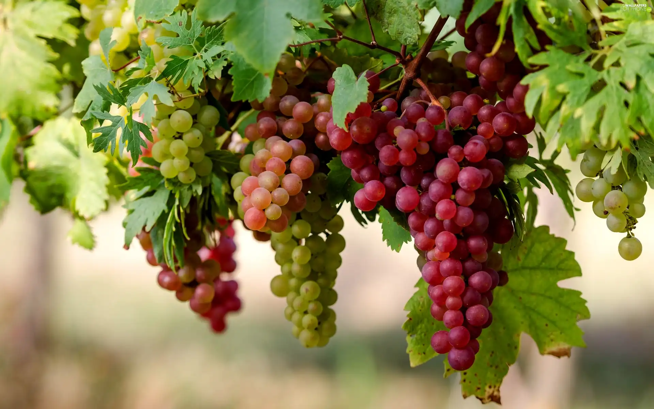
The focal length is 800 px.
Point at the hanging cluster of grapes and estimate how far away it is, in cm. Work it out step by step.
Pixel: (294, 203)
Endpoints: (282, 57), (311, 346)
Size in the image = sqrt((311 - 282)**2 + (346 - 57)**2) = 290 px
Actual size ~ 20.1 cm
Depth = focal length * actual size / size in the image = 800 * 20.1 / 290 = 55.4 cm
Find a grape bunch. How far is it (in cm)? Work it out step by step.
Pixel: (201, 275)
Endpoints: (144, 231), (226, 324)
Size in the image = sqrt((226 - 144)**2 + (324 - 231)**2) = 124 px
Actual size ~ 9.9 cm
Depth = focal length * actual size / size in the image = 800 * 9.9 / 124 = 63.9 cm
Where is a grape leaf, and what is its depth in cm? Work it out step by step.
Pixel: (511, 313)
Endpoints: (412, 366), (579, 269)
Size in the image = sqrt((579 - 412)**2 + (366 - 269)**2) = 193 px
Actual size ~ 14.0 cm
Depth = focal length * actual size / size in the image = 800 * 14.0 / 193 = 58.0 cm
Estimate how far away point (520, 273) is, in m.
0.58
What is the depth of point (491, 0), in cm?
43.8
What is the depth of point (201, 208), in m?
0.60
